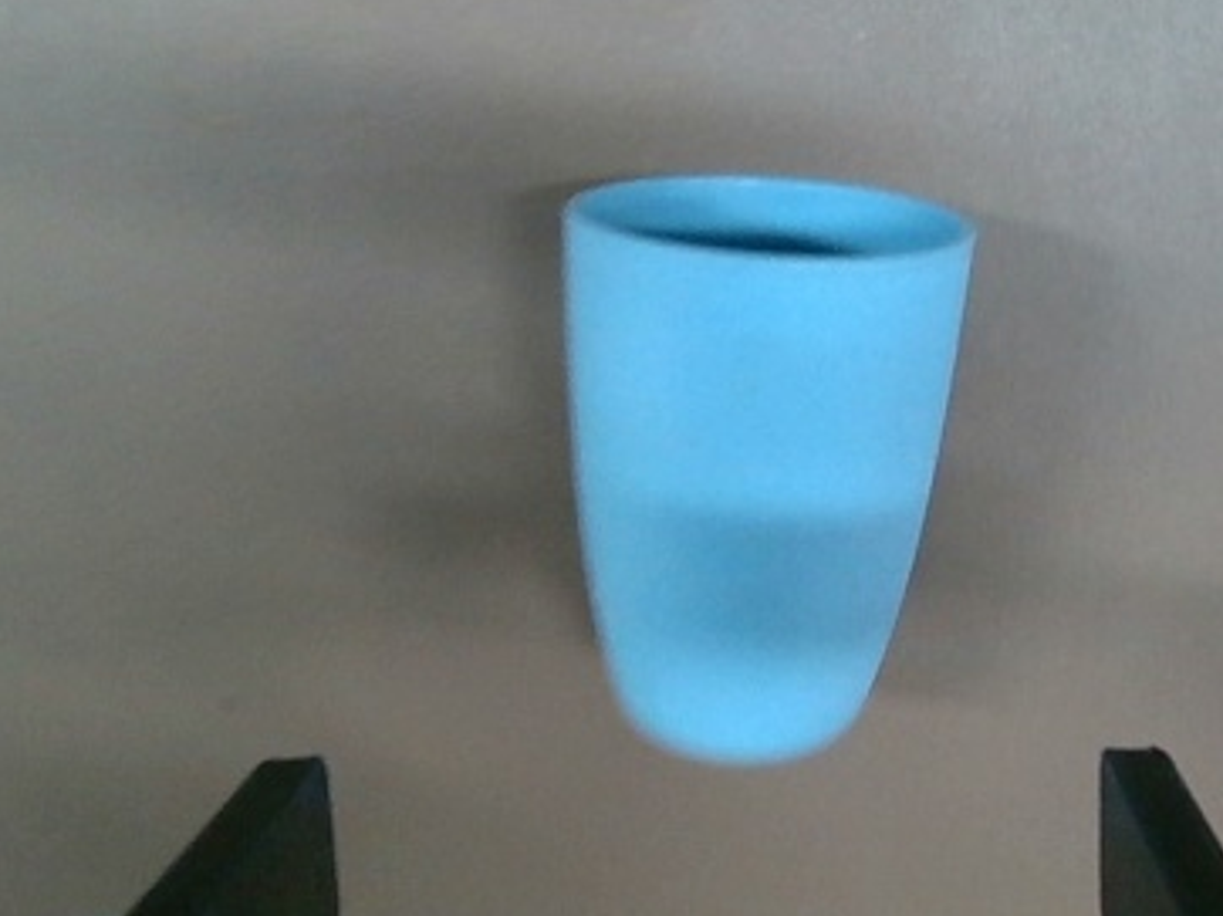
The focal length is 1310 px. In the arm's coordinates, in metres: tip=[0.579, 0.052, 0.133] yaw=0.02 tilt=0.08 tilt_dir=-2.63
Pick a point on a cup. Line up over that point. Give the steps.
Cup: at (758, 505)
Where the gripper would land: (773, 563)
Error right in the image ≈ -0.003 m
Error up in the image ≈ 0.011 m
Image right, in the arm's axes = (cos(yaw), sin(yaw)) = (cos(0.02), sin(0.02)) = (1.000, 0.020)
Image up, in the arm's axes = (-sin(yaw), cos(yaw)) = (-0.020, 1.000)
Move = error right × image right + error up × image up = -0.003 × (1.000, 0.020) + 0.011 × (-0.020, 1.000) = (-0.003, 0.011) m
Target = tip + move = (0.579, 0.052) + (-0.003, 0.011) = (0.576, 0.063) m
Length of the move = √((-0.003)² + 0.011²) = 0.011 m
Lined up before the move (within 0.02 m)? 0.011 < 0.02, so yes
